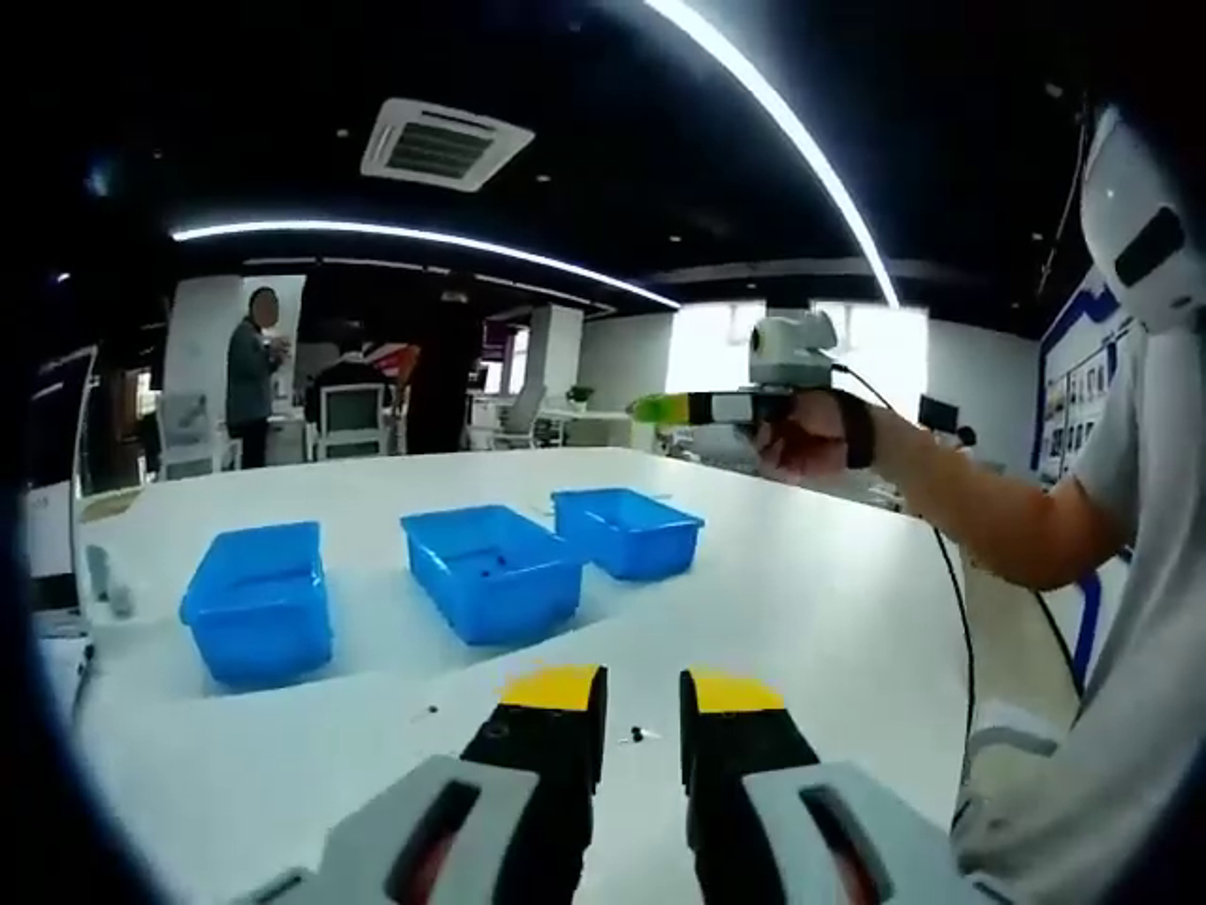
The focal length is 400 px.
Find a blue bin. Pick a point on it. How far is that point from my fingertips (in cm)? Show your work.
Where the fingertips would meet: pixel (623, 642), depth ~ 12.4 cm
Blue bin: pixel (637, 538), depth ~ 39.5 cm
Ahead = object depth - fingertip depth = 39.5 - 12.4 = 27.1 cm
Right of the fingertips ~ 0.9 cm
Down from the fingertips ~ -0.2 cm
Total distance = sqrt(ahead**2 + right**2 + down**2) = sqrt(27.1**2 + 0.9**2 + (-0.2)**2) = 27.1 cm
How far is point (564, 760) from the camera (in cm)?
6.3
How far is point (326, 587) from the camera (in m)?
0.29
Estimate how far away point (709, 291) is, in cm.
473.4
